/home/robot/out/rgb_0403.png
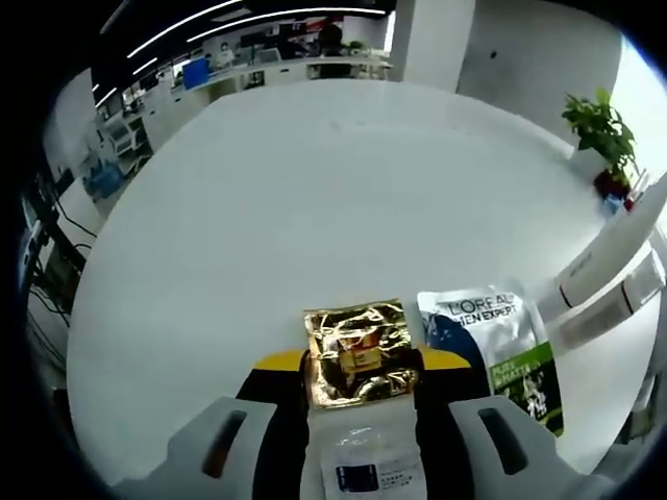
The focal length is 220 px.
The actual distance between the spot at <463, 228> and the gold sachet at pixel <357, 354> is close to 15cm.
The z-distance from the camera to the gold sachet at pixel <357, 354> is 12cm.
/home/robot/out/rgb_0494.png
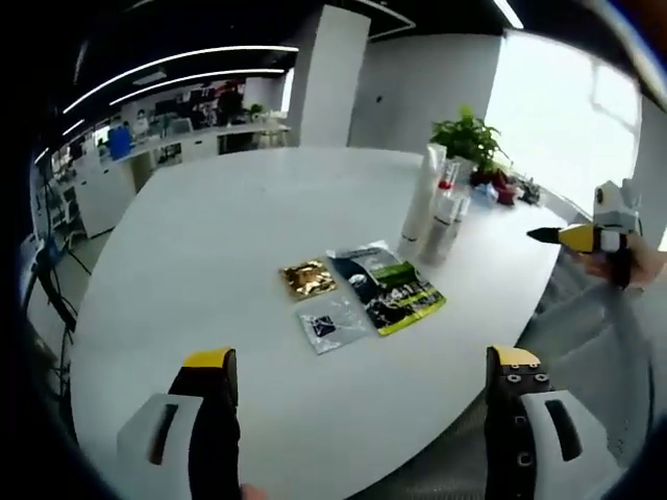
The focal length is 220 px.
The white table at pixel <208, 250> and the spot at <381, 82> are 342cm apart.
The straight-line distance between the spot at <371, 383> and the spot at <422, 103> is 300cm.
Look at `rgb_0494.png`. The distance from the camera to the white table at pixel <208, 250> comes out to 30cm.
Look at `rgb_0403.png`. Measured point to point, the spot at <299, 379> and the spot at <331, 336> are 5cm apart.
